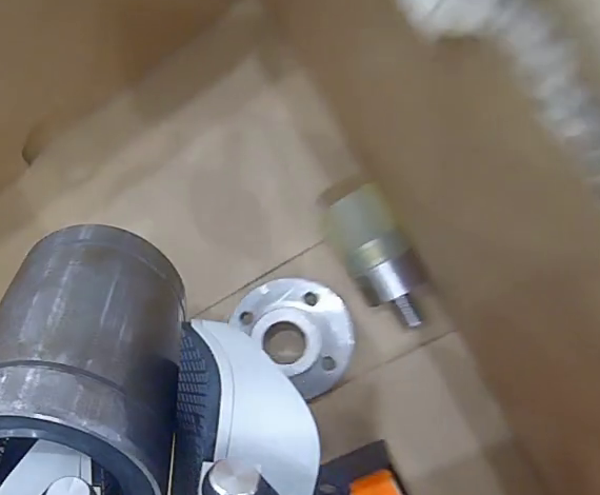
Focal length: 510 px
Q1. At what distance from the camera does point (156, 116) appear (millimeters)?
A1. 253mm

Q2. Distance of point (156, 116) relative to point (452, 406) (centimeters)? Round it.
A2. 19cm

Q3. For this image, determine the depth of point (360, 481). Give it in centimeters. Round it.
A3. 20cm

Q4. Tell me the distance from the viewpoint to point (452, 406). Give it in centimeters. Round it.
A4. 24cm

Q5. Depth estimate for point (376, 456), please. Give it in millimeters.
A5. 224mm

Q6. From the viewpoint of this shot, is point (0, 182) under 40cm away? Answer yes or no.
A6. yes

